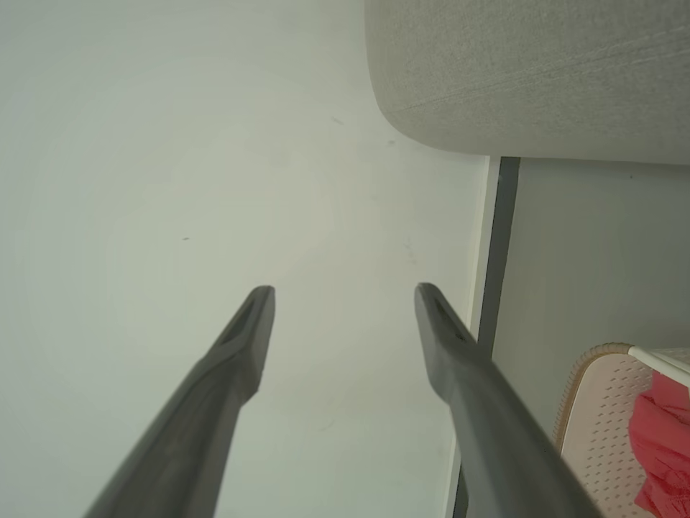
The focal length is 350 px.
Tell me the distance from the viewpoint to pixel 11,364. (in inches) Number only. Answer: 23.4
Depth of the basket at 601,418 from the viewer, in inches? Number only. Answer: 16.5
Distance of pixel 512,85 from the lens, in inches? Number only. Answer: 9.1
